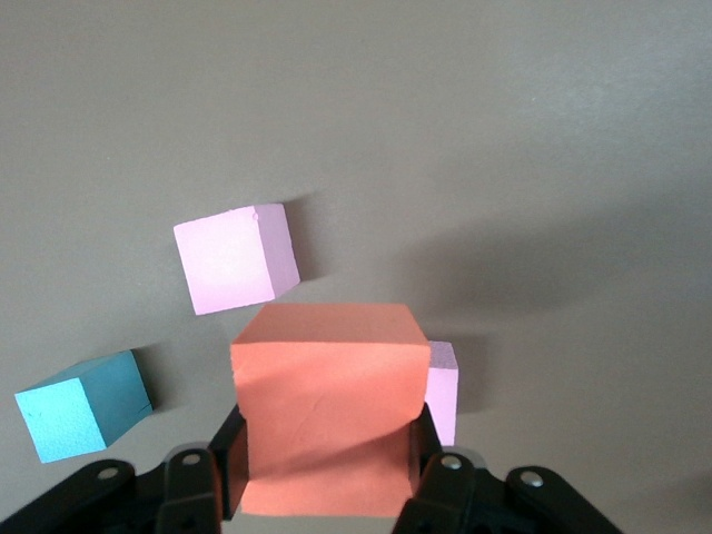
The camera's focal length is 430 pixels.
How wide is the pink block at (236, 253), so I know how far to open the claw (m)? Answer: It's about 0.08 metres across.
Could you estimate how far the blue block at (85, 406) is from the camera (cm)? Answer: About 32 centimetres from the camera.
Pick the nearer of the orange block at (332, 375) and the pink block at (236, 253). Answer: That would be the orange block.
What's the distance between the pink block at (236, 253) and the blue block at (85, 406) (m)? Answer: Roughly 0.17 metres.
